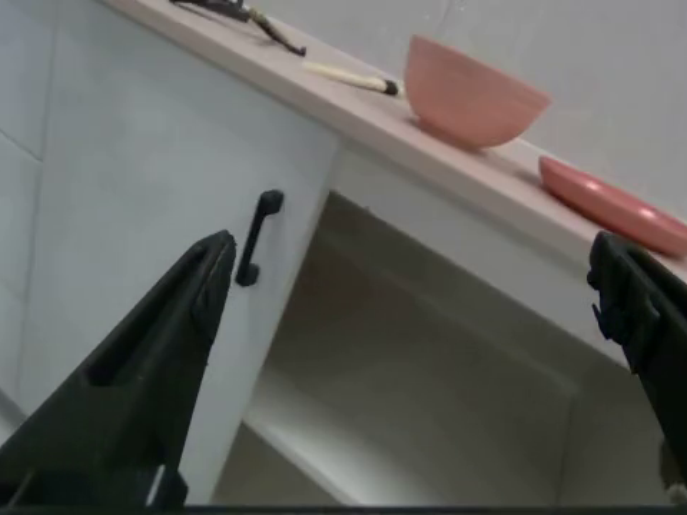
Operator: Find the depth of point (100,231). A rough figure will do.
Robot: Approx. 0.62 meters
Operator: closer one? point (162,103) / point (637,86)
Robot: Point (162,103)
Operator: Estimate how far point (637,86) lies from point (138,427) in the physical scene. A rough figure will do.
Robot: Approx. 0.90 meters
Operator: depth from camera for point (46,248)
A rough figure will do.
Robot: Approx. 0.71 meters
